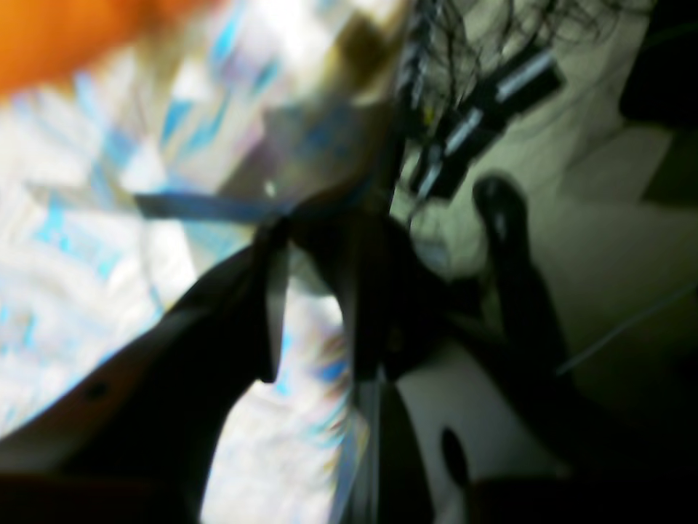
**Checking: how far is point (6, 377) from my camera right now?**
208 millimeters, roughly.

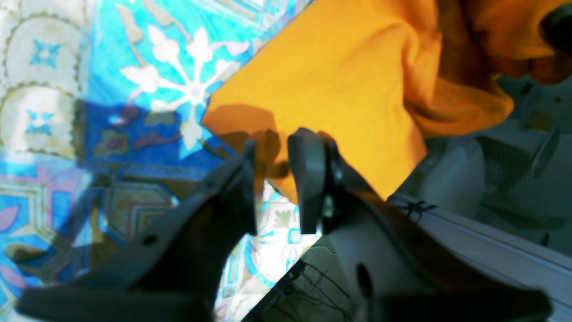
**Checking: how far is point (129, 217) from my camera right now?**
131 millimeters, roughly.

